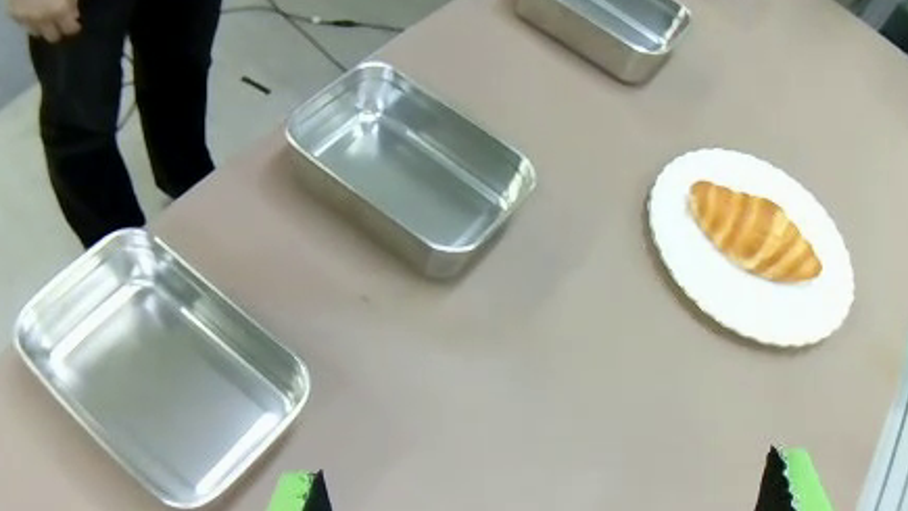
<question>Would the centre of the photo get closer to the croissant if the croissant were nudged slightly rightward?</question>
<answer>no</answer>
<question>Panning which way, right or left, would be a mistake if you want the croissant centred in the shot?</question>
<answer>left</answer>
